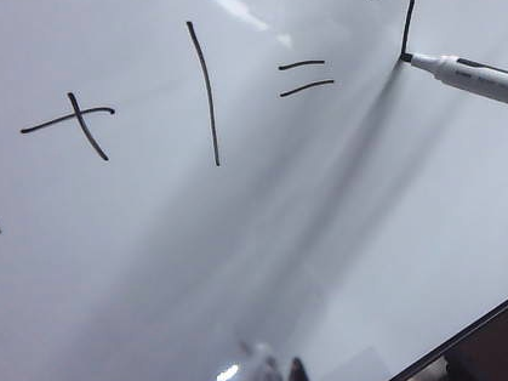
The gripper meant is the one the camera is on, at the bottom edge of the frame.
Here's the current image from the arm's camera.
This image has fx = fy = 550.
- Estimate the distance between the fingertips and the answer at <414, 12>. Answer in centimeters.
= 22.7
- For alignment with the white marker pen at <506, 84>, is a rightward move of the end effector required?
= yes
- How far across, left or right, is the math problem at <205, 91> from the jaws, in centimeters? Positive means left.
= 4.8
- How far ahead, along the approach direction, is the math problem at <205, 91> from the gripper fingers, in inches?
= 6.3
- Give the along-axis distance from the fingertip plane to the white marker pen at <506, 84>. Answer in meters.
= 0.186
